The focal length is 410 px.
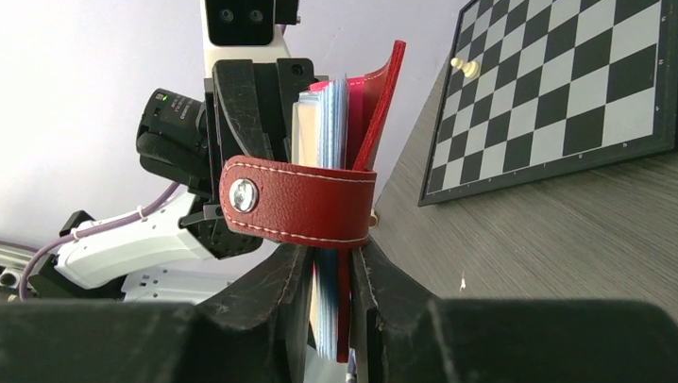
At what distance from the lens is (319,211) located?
0.111m

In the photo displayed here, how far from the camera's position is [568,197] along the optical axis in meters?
0.337

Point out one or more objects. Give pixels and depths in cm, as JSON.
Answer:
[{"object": "card holder", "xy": [377, 101], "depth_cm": 12.8}]

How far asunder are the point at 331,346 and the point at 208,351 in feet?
0.291

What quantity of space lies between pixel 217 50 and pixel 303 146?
158mm

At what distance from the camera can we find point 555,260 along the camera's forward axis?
12.98 inches

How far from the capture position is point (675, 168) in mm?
263

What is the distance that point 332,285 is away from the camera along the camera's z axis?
123 mm

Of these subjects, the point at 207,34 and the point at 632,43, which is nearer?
the point at 207,34

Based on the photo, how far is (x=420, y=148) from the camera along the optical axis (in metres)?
0.636

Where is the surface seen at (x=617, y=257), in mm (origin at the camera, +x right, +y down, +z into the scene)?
(193, 46, 282)

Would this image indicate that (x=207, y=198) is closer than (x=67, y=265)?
Yes

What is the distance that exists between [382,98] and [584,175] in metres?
0.278

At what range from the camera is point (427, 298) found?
81 millimetres

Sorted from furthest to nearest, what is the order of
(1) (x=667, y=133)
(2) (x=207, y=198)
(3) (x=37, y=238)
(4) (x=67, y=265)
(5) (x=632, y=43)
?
(3) (x=37, y=238)
(4) (x=67, y=265)
(2) (x=207, y=198)
(5) (x=632, y=43)
(1) (x=667, y=133)

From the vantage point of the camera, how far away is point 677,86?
0.256 meters

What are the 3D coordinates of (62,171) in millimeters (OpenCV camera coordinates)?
(-484, -36, 709)

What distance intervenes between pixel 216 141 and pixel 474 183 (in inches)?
11.19
